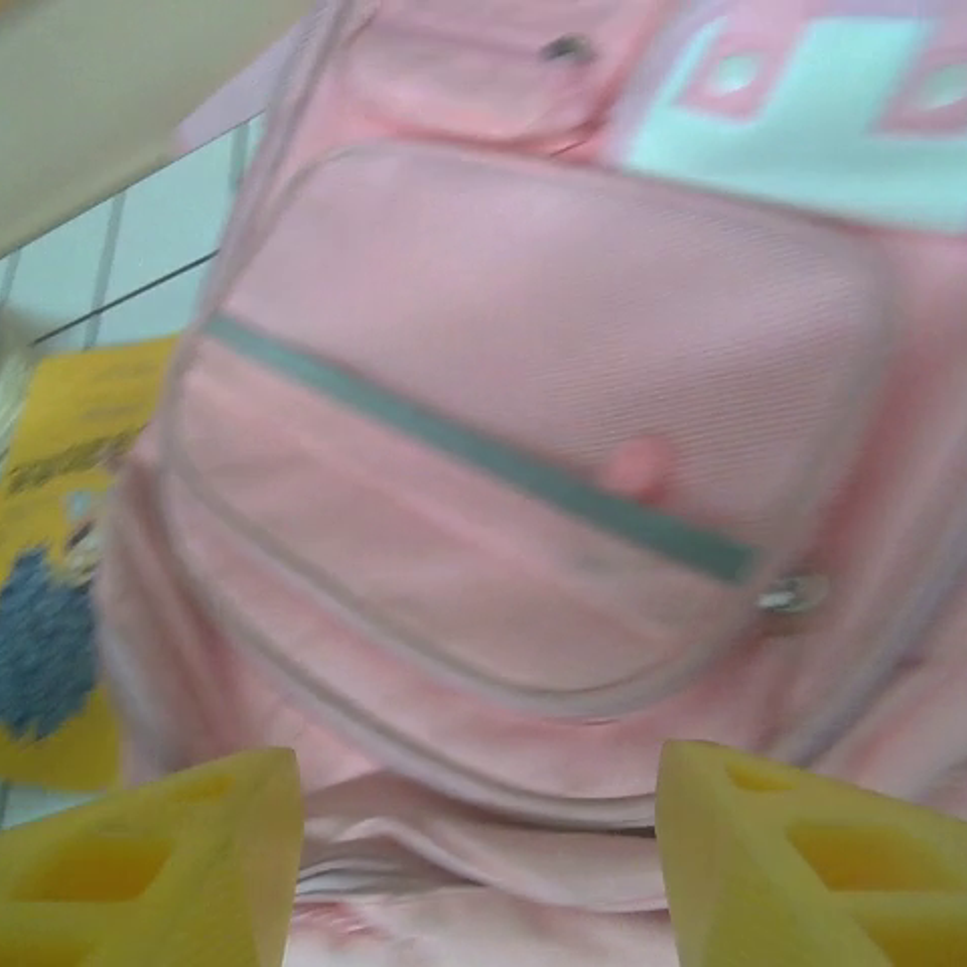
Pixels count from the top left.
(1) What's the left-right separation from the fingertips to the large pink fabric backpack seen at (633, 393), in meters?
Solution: right: 0.043 m
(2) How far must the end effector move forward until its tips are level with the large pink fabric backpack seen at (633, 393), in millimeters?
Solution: about 133 mm
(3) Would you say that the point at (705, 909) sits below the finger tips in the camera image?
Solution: yes
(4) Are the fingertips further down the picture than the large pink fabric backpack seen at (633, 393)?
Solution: yes
